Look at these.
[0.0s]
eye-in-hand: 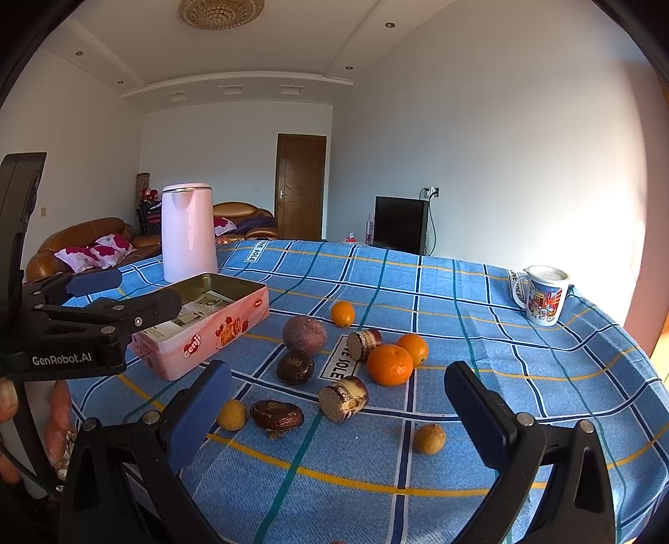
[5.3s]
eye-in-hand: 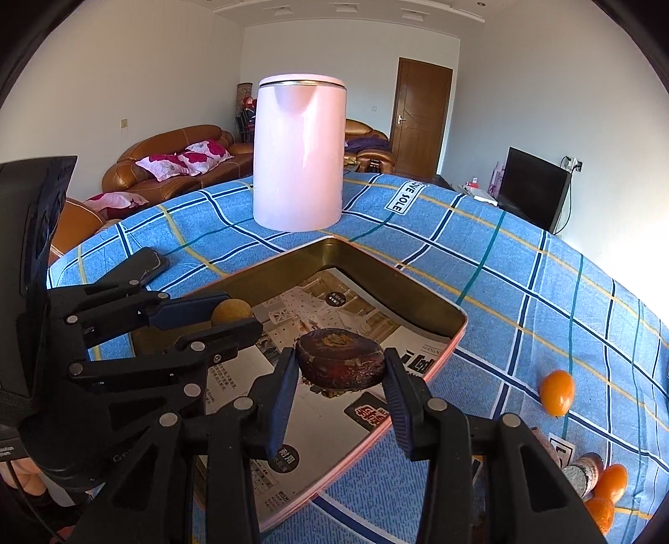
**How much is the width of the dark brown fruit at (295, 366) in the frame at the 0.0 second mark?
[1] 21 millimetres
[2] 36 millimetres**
[2]

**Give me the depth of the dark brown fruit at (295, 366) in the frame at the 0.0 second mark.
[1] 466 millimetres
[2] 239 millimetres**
[2]

